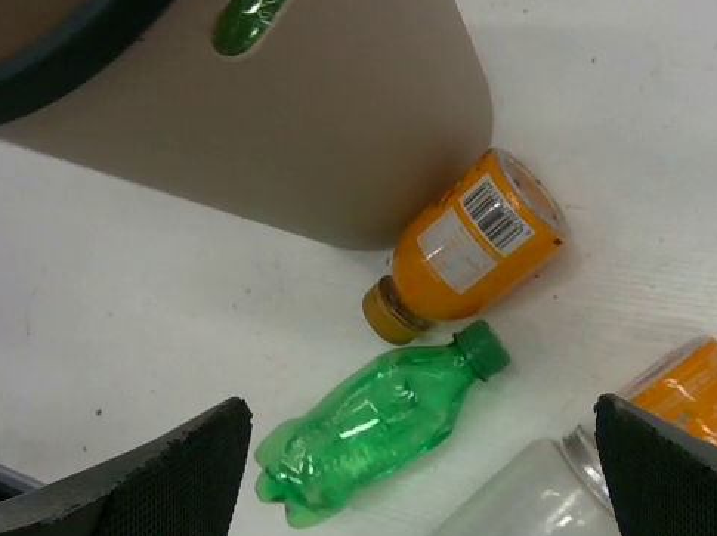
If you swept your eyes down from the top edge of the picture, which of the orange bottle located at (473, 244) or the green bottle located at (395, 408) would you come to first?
the orange bottle
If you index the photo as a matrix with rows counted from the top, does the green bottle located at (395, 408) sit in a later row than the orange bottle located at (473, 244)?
yes
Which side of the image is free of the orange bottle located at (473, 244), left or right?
left
